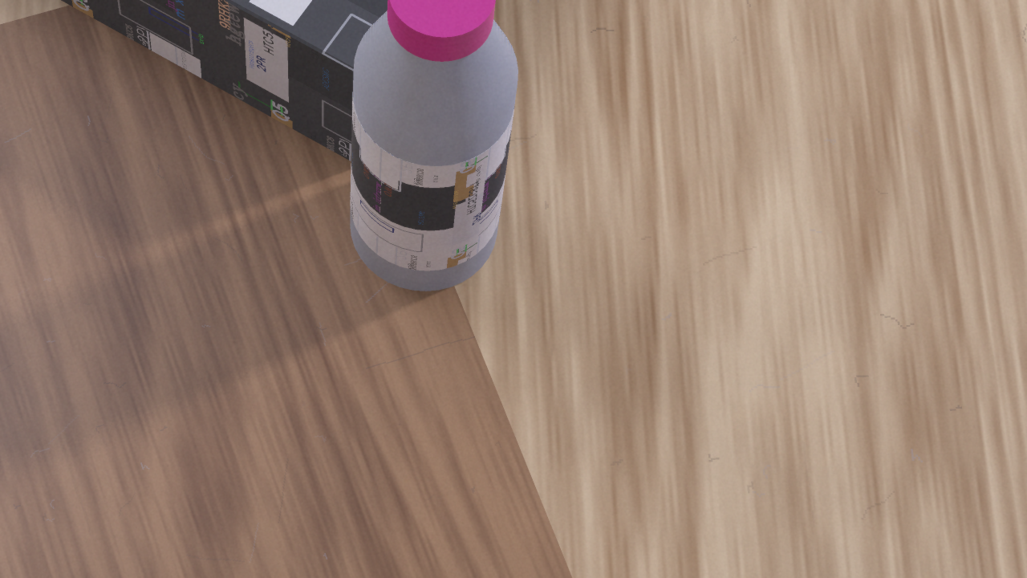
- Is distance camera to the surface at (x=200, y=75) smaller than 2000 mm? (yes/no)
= Yes.
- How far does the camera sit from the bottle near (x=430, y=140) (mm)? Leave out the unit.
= 741
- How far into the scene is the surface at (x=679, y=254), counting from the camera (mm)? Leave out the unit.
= 843
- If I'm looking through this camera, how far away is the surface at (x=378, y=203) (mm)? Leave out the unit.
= 787
